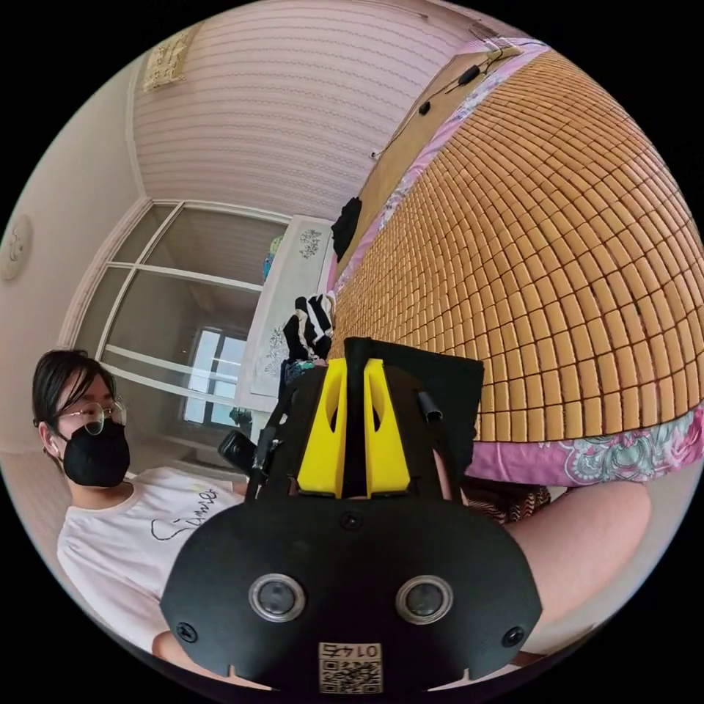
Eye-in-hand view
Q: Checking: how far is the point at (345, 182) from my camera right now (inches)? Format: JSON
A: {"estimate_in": 53.4}
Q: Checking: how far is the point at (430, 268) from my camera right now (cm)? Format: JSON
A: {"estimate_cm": 42.5}
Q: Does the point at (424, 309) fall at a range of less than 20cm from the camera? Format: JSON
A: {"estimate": false}
